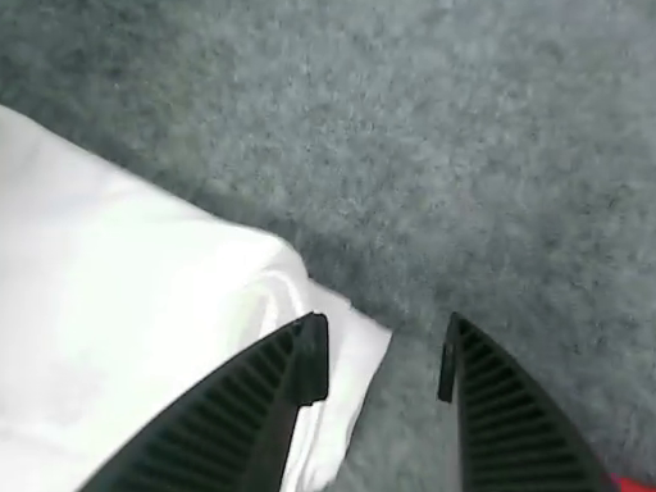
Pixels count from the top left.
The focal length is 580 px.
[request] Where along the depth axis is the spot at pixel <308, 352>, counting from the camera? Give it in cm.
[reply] roughly 12.0cm
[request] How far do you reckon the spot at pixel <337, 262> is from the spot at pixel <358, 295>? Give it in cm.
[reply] roughly 1.6cm
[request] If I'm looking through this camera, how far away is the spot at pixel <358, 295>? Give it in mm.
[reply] roughly 229mm
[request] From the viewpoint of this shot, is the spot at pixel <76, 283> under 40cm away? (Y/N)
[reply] Y
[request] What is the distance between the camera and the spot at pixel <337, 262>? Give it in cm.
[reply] roughly 22.9cm
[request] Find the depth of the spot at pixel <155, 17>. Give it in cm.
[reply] roughly 23.3cm
